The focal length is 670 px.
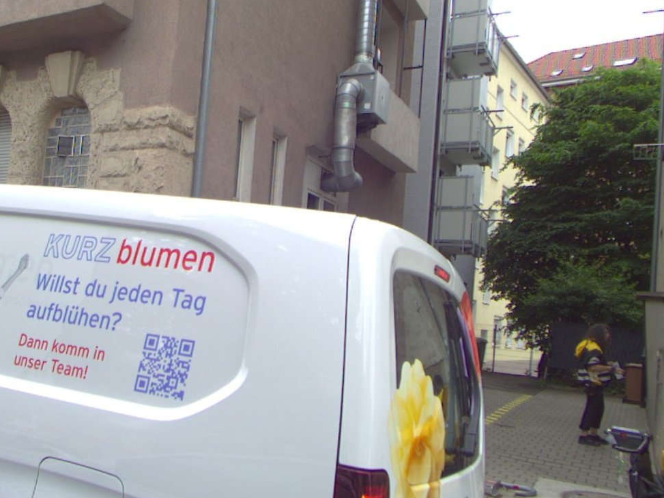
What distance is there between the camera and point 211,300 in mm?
1556

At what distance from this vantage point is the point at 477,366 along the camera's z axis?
2203 millimetres

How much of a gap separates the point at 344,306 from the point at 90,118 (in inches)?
300

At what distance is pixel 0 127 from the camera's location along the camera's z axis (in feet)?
29.6

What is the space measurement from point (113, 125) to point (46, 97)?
4.36 ft

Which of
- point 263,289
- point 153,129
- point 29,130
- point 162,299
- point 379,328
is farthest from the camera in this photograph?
point 29,130

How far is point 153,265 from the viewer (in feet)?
5.58

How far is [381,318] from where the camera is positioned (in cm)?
157

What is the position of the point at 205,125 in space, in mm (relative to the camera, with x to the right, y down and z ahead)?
(-1525, -1416, 7906)

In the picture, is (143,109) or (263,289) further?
(143,109)

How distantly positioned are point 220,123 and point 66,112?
204cm

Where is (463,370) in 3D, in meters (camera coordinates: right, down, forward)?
(0.40, 0.37, 2.24)

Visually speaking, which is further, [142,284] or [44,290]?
[44,290]

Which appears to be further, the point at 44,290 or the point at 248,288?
the point at 44,290

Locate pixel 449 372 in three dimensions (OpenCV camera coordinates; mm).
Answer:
(331, 351, 2064)

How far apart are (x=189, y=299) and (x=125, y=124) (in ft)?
21.6

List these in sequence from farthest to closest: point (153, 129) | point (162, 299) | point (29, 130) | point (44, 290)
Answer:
point (29, 130) → point (153, 129) → point (44, 290) → point (162, 299)

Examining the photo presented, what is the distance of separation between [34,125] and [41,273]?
726 centimetres

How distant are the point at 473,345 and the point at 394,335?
715 mm

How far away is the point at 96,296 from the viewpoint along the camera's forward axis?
6.07 ft

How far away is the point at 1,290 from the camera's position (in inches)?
77.4

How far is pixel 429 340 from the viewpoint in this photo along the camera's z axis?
1.82 metres

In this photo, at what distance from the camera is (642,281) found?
22.2 m
